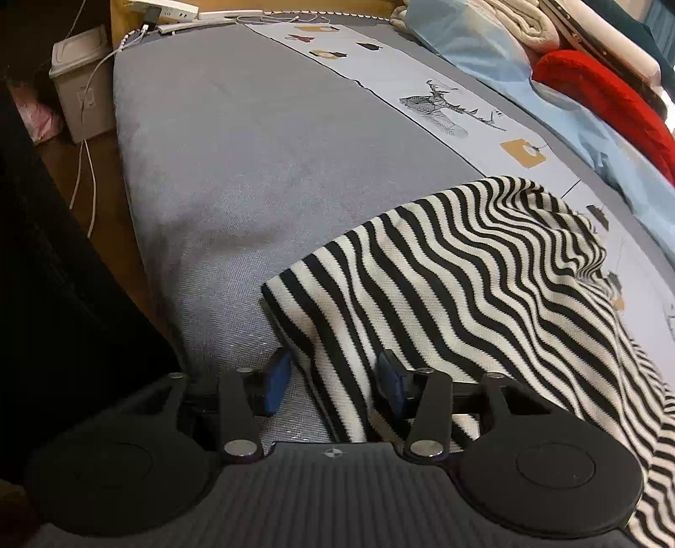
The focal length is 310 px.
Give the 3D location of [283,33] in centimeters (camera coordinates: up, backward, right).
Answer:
(58.4, -55.8, -12.0)

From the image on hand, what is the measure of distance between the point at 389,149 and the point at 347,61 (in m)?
0.329

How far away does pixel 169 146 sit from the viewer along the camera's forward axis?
0.267m

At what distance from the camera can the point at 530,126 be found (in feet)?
1.801

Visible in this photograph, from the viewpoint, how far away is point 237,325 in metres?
0.181

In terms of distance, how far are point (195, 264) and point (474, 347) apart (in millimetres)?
187

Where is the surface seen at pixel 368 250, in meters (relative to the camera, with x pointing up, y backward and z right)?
(0.020, -0.191, 0.021)

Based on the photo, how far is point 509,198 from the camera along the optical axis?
241 millimetres

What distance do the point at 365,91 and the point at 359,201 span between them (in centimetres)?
27.0

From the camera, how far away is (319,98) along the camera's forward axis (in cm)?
37.9

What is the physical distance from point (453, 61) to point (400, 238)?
0.849 m

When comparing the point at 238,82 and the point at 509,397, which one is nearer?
the point at 509,397

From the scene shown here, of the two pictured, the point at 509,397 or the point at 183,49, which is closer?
the point at 509,397

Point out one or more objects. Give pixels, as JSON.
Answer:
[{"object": "pale bin", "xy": [80, 84]}, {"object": "white cable", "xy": [93, 180]}]

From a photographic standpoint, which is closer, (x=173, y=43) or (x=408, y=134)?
(x=408, y=134)

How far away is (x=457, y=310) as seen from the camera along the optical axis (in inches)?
7.03

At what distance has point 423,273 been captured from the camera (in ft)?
0.617

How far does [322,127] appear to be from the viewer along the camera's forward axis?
335 millimetres
